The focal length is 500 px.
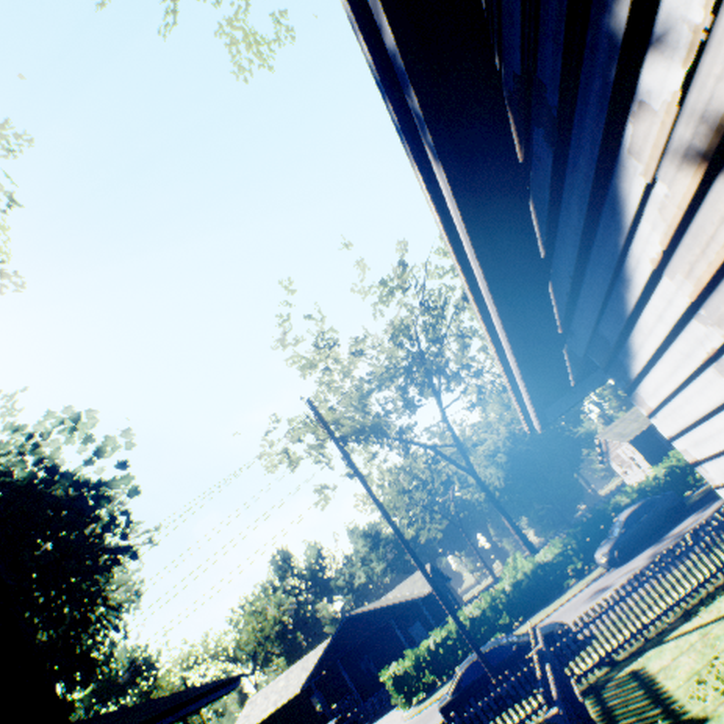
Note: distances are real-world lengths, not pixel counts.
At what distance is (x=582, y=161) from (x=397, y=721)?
29373 mm

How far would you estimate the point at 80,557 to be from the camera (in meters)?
20.0

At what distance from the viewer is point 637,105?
1956 millimetres

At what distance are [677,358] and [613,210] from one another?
3.24 ft

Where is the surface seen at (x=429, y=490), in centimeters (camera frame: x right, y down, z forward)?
(489, 917, 3459)

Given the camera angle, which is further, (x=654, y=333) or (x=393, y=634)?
(x=393, y=634)

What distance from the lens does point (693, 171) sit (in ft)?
6.17

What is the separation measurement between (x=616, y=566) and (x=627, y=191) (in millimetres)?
24381

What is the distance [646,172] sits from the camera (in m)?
2.12

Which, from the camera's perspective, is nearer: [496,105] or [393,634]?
[496,105]

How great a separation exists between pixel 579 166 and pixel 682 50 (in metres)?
0.90

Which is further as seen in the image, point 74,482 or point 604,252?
point 74,482

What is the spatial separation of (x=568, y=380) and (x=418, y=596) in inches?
1364

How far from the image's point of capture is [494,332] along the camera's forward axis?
3911 millimetres

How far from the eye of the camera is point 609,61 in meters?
1.96

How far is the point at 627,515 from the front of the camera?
72.2 ft

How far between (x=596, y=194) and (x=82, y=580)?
2094 cm

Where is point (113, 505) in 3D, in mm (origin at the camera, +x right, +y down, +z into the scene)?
(-10423, 6206, 22070)

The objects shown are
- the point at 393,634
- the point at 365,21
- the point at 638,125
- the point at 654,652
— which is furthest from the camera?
the point at 393,634

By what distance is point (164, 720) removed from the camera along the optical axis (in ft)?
17.3

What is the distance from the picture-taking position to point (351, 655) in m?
40.0

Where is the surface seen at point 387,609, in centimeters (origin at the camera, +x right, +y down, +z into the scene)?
(196, 1846, 3583)

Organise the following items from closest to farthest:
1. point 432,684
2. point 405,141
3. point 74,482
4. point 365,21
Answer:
point 365,21 < point 405,141 < point 74,482 < point 432,684
